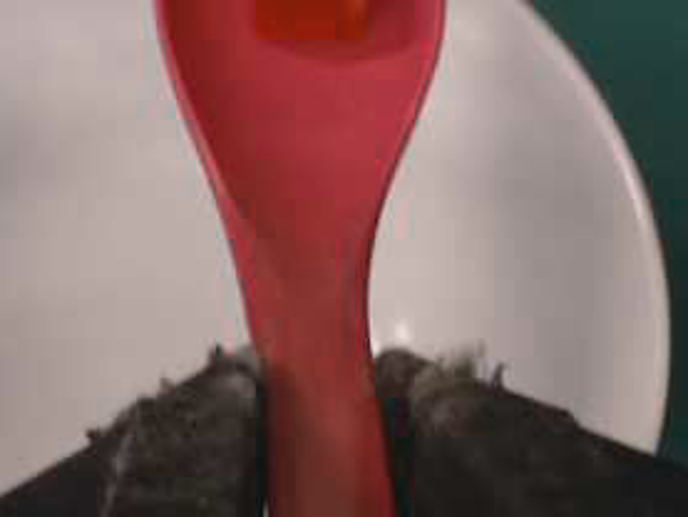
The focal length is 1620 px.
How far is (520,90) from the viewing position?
0.872ft

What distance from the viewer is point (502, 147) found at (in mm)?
271

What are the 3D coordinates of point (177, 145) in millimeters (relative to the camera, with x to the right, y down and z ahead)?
(-31, -21, 300)

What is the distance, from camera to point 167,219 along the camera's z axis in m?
0.299

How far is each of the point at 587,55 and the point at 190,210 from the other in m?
0.090

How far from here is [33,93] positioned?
290 millimetres

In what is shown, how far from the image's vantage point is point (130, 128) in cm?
30.0

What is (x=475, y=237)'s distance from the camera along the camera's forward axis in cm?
27.9

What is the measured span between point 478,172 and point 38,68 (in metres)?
0.080

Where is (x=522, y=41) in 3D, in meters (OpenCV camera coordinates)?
(0.028, -0.035, 0.263)

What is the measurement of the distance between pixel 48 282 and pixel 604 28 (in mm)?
125

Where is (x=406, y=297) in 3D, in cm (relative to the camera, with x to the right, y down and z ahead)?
(1.1, 0.7, 28.8)

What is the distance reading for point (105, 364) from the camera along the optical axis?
290 millimetres

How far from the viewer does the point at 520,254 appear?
0.271m

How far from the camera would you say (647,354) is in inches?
9.42
